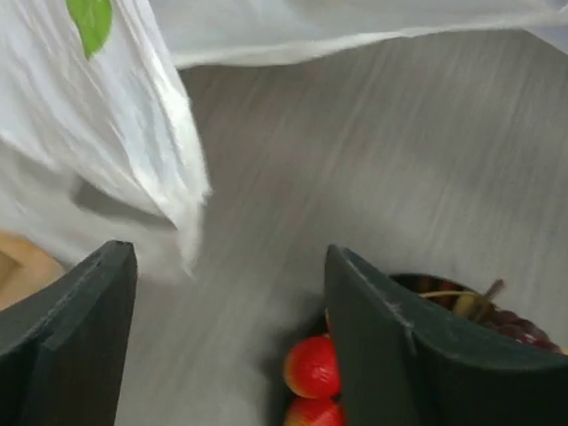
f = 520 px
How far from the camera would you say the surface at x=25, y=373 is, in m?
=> About 0.070 m
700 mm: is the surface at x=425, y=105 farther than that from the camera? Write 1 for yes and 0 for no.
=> 0
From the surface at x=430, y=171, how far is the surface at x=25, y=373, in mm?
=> About 449 mm
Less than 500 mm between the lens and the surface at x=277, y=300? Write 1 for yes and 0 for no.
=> 1
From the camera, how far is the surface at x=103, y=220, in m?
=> About 0.384 m
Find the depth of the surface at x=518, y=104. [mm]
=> About 528 mm
